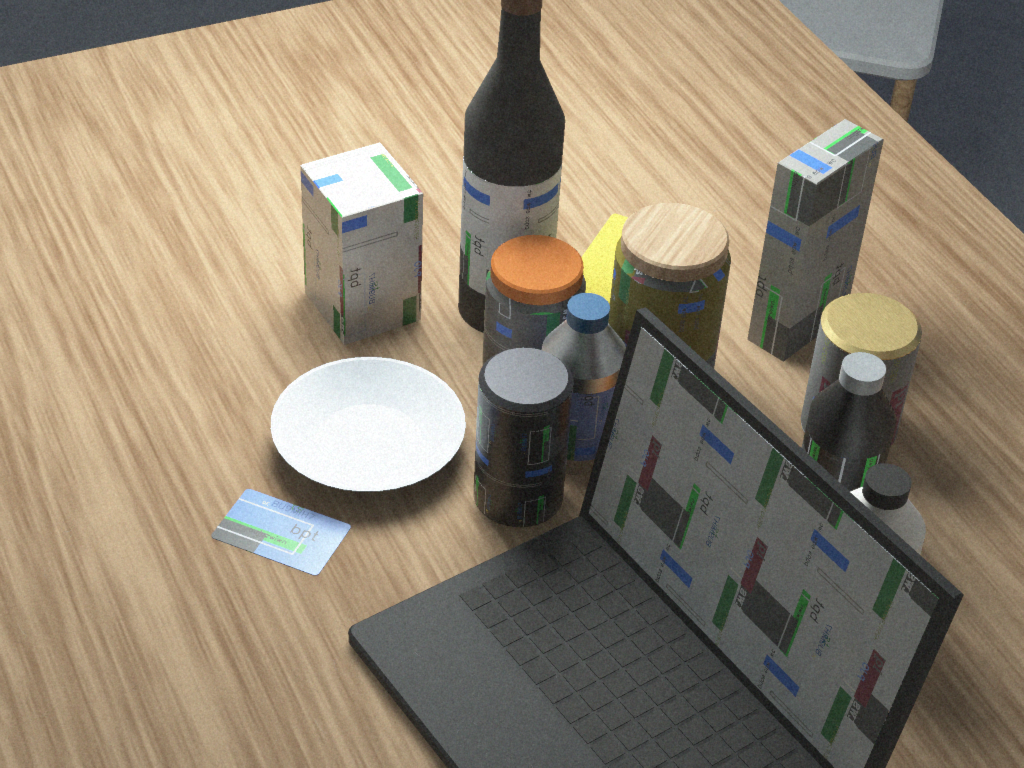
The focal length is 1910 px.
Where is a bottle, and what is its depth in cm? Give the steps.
Position in the image: (508, 155)
Opposite edges: (463, 164), (561, 168)
Size in pixels = sqrt((561 - 463)^2 + (168 - 164)^2) = 98 px
Real size ≈ 7.5 cm
Depth = focal length * real size / size in pixels = 1910 * 7.5 / 98 = 146.2 cm
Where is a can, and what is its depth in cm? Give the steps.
Position in the image: (522, 436)
Opposite edges: (519, 526), (527, 348)
Size in pixels = sqrt((527 - 519)^2 + (526 - 348)^2) = 178 px
Real size ≈ 13.2 cm
Depth = focal length * real size / size in pixels = 1910 * 13.2 / 178 = 141.6 cm
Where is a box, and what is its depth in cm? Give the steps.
Position in the image: (813, 235)
Opposite edges: (786, 358), (836, 125)
Size in pixels = sqrt((836 - 786)^2 + (358 - 125)^2) = 238 px
Real size ≈ 19.0 cm
Depth = focal length * real size / size in pixels = 1910 * 19.0 / 238 = 152.5 cm
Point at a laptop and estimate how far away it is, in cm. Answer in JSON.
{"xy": [676, 605], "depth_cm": 130.7}
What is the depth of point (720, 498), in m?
1.242
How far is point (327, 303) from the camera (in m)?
1.521
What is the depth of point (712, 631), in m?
1.280
